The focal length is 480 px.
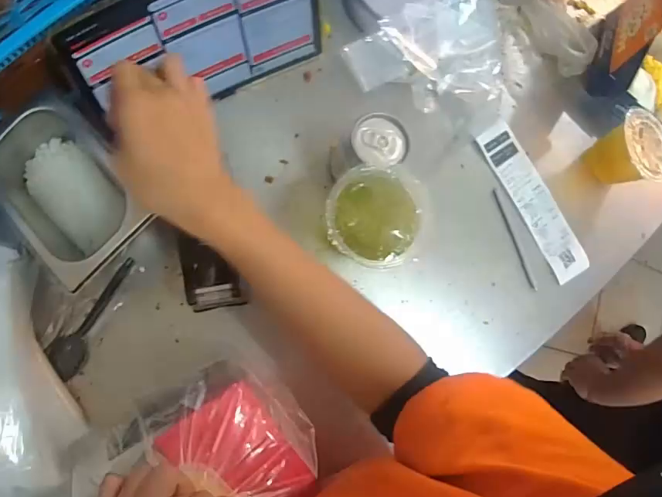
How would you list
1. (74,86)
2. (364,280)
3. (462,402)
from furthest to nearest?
(364,280) > (74,86) > (462,402)

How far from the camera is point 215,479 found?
30.0 cm

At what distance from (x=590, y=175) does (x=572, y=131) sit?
2.41 inches

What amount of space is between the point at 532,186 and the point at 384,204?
24.4 centimetres

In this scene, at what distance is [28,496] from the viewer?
37.4cm

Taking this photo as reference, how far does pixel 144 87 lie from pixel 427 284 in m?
0.34

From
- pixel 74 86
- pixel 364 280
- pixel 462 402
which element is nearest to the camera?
pixel 462 402

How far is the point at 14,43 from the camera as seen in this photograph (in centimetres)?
29.1

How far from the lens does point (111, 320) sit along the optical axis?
447 millimetres

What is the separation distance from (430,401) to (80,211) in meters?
0.37

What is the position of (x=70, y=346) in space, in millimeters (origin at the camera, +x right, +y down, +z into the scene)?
(-266, 97, 426)

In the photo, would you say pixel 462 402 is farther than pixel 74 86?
No

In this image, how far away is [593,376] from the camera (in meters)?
0.84

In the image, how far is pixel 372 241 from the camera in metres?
0.40

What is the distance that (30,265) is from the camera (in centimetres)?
37.7

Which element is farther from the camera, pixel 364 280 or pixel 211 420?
pixel 364 280

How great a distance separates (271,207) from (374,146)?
134 millimetres

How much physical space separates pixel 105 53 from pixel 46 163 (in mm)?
137

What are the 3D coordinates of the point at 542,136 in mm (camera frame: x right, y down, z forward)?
(270, -145, 552)

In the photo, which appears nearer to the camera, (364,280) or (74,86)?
(74,86)

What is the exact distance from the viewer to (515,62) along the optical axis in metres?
0.56

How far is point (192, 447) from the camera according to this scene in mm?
305

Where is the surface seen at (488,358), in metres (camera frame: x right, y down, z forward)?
(0.179, 0.121, 0.509)
